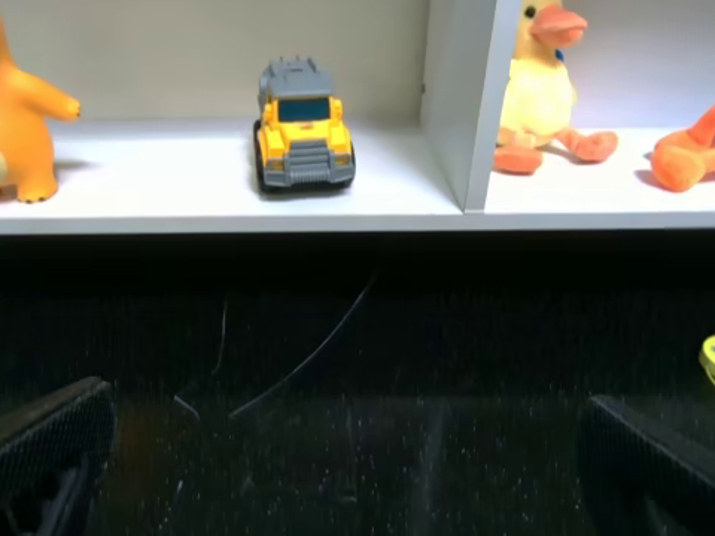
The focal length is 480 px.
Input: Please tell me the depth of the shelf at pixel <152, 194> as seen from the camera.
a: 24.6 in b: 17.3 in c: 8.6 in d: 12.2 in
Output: d
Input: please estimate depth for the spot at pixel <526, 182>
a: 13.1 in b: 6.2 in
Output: a
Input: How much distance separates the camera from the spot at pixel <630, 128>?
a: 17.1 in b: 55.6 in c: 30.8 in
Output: a
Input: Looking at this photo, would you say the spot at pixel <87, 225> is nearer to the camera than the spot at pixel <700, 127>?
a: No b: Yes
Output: b
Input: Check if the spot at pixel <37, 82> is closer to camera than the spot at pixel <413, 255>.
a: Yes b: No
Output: a
